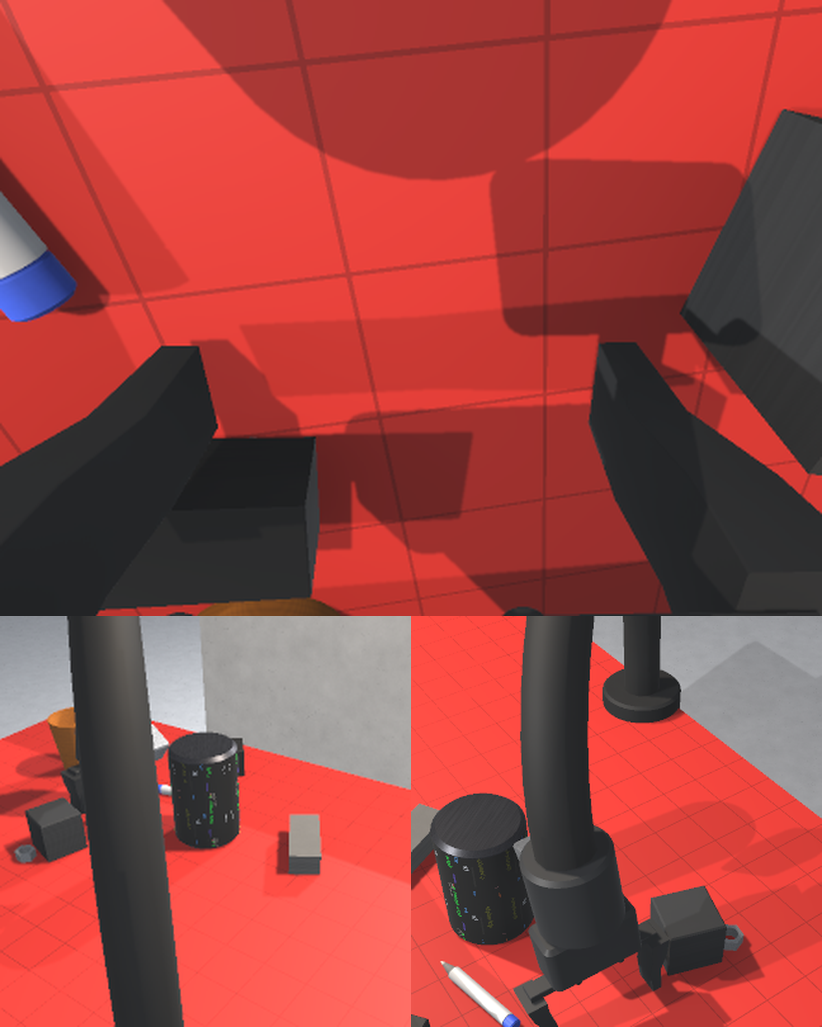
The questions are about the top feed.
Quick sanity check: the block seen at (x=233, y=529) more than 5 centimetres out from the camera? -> yes
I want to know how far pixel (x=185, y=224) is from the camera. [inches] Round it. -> around 4 inches
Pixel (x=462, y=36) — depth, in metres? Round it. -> around 0.09 metres
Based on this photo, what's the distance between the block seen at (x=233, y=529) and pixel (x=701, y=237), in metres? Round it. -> around 0.12 metres
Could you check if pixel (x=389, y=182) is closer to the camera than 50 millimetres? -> no
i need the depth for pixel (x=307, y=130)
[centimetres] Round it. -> around 9 centimetres
